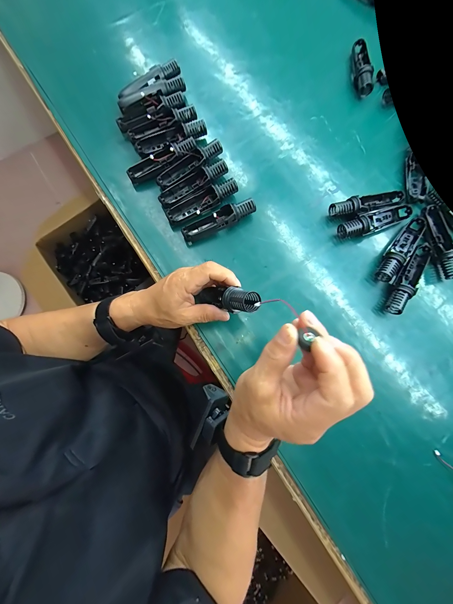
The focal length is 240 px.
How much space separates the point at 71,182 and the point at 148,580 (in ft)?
5.268

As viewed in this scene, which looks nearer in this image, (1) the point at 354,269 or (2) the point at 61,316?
(2) the point at 61,316

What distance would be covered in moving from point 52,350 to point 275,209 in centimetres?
39.3

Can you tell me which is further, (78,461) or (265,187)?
(265,187)

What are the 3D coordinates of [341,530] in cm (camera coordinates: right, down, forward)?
(15.2, 30.5, 32.0)

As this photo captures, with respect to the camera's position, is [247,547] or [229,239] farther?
[229,239]

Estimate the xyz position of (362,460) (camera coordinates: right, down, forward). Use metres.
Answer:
(0.183, 0.214, 0.324)

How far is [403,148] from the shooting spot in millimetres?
437

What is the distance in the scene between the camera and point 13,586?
5.43 inches

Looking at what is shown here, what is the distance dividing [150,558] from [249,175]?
0.511 m

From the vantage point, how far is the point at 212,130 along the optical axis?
434mm

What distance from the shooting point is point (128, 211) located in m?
0.399

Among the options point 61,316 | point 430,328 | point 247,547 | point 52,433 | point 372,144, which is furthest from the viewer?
point 372,144

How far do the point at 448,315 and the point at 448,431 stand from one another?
167 mm

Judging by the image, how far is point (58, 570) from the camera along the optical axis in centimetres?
16.0

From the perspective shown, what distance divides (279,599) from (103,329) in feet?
3.530

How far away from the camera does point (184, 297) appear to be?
29.7cm

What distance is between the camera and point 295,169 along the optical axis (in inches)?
16.60

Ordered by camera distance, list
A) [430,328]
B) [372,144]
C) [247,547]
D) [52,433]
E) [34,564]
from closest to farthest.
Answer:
[34,564] → [52,433] → [247,547] → [430,328] → [372,144]

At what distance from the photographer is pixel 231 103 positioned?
1.467 feet

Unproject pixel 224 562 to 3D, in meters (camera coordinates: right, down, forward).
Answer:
(-0.002, 0.262, 0.242)

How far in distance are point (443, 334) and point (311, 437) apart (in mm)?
330

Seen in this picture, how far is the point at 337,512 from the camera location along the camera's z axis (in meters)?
0.317
